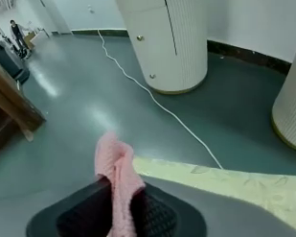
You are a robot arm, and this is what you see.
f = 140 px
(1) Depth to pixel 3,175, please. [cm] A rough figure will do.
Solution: Around 72 cm.
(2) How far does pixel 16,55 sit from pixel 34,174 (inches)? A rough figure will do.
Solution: Around 84 in.
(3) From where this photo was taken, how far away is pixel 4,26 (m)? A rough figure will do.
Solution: Around 3.30 m.
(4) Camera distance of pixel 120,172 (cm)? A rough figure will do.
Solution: Around 10 cm.
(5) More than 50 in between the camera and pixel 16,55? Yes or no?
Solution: Yes.
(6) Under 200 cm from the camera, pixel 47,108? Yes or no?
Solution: Yes.
